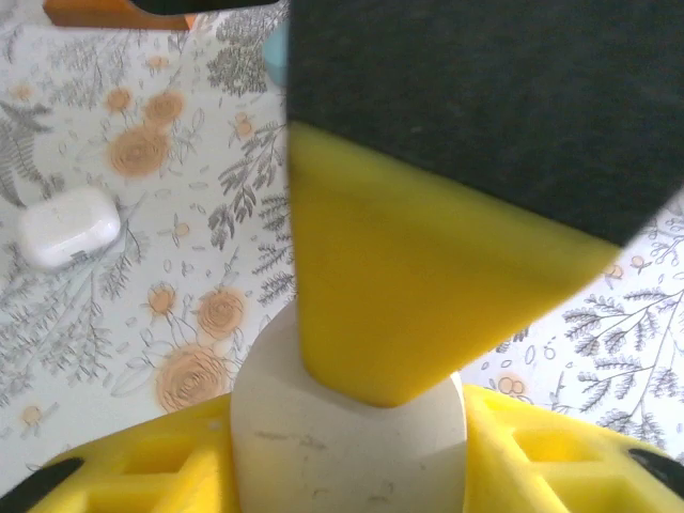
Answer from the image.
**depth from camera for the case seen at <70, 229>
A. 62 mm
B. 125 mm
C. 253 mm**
C

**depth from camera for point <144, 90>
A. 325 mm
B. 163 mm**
A

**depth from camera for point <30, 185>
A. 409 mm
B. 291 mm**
B

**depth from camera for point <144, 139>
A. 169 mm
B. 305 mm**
B

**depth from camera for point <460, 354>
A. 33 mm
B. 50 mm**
B

